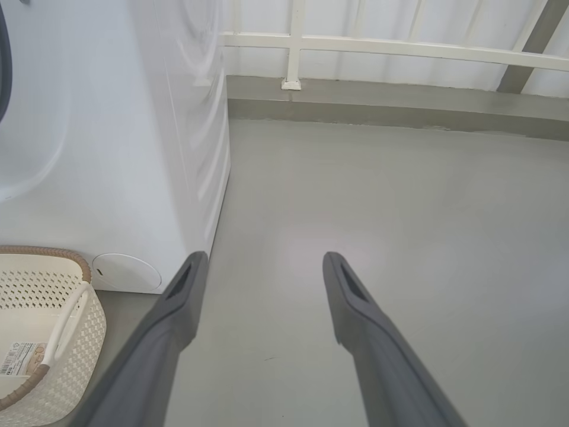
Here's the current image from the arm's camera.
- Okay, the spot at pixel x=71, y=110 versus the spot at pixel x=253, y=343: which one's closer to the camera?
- I'd say the spot at pixel x=71, y=110.
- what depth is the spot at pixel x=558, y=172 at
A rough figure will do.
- Looks like 0.96 m.
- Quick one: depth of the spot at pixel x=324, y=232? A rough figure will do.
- Estimated at 0.68 m.
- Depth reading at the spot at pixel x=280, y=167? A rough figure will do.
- That's 0.87 m.
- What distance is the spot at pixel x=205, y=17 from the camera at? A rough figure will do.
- Somewhere near 0.46 m.
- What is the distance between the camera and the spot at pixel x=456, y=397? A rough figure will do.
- It's 0.43 m away.
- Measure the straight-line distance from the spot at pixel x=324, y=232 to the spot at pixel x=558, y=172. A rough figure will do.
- Around 0.81 m, point to point.
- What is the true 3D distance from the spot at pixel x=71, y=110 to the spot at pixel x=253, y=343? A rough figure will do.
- Straight line: 0.40 m.
